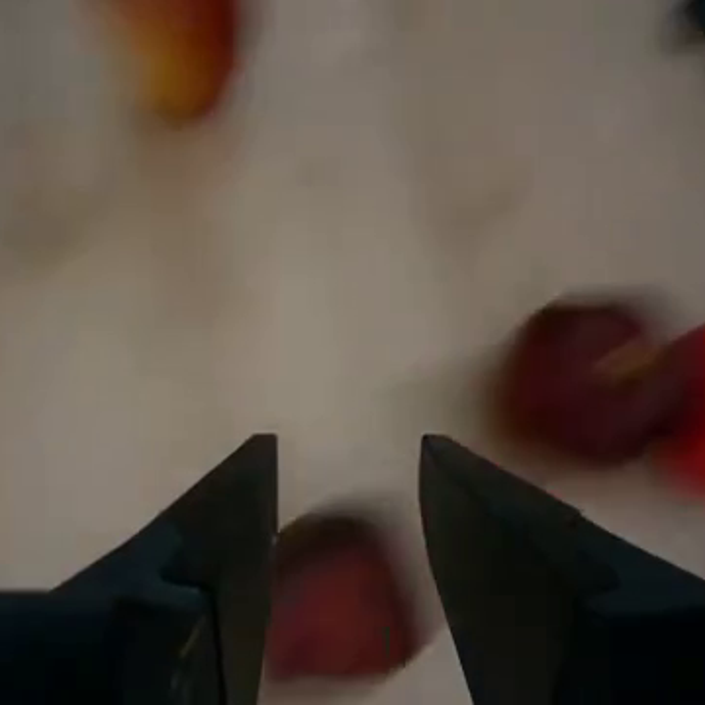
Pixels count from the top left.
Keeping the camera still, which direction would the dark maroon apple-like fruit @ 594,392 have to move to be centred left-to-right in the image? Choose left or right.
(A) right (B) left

B

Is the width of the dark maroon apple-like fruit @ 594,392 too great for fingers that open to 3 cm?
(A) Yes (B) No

A

